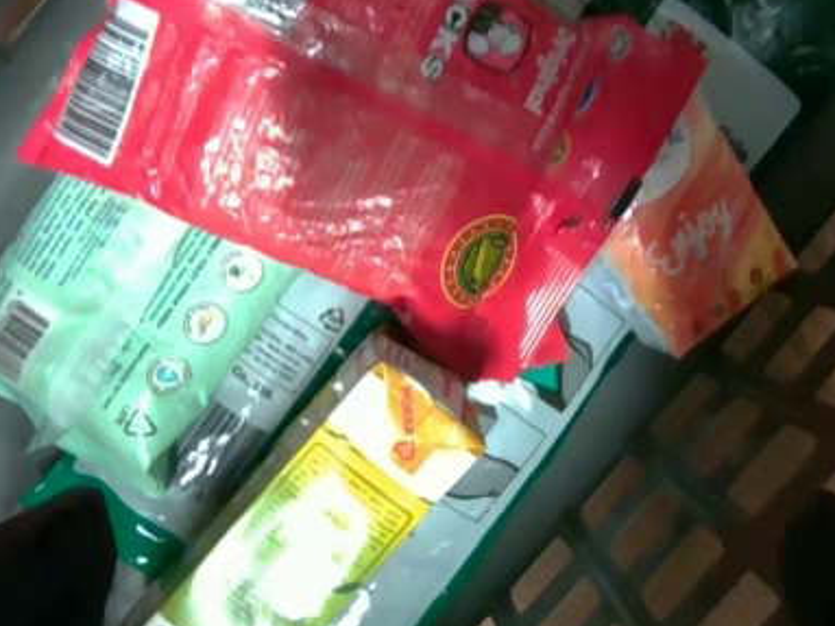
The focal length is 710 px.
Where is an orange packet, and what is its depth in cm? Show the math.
Position in the image: (696, 243)
Edge pixels: (607, 289), (749, 176)
Span in pixels = √((749 - 607)² + (289 - 176)²) = 181 px
Actual span ≈ 5.6 cm
Depth = focal length · actual span / span in pixels = 710 · 5.6 / 181 = 22.0 cm
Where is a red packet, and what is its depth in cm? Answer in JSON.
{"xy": [371, 125], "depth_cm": 18.3}
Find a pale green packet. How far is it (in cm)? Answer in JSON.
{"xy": [123, 330], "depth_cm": 21.5}
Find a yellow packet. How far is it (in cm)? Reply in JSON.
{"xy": [319, 526], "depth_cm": 18.4}
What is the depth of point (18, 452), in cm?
23.9
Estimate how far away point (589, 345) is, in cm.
24.0
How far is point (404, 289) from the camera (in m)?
0.199
